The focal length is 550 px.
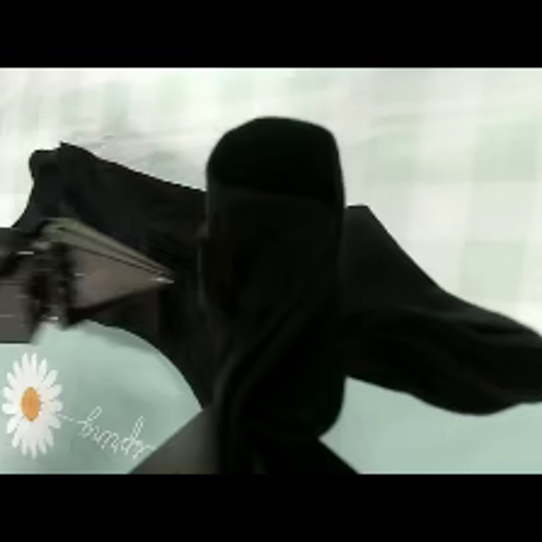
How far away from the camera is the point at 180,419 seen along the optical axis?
52.2cm

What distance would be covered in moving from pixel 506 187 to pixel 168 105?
0.325 meters

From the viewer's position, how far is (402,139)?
1.334 feet

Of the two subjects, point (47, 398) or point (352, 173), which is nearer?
point (352, 173)

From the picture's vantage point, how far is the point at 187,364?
1.668 feet

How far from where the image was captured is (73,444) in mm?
613

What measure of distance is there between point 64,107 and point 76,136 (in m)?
0.044

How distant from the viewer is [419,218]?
397mm

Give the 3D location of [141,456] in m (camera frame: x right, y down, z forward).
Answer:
(-0.093, 0.154, 0.550)

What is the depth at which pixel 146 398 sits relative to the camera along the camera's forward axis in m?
0.550

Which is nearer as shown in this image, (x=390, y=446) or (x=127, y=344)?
(x=390, y=446)

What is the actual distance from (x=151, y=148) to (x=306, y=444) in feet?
1.517

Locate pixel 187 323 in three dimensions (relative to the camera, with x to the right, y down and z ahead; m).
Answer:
(-0.044, 0.020, 0.508)

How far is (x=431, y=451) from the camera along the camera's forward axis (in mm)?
389

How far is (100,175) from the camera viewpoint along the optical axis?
56.7 centimetres

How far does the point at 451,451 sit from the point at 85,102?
0.510 metres

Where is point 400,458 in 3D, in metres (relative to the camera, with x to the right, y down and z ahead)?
(0.119, 0.114, 0.402)

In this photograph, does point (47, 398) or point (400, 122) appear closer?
point (400, 122)

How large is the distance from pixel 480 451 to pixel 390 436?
0.201 ft

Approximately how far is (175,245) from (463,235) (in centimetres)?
24.3

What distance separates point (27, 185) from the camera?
2.212 feet
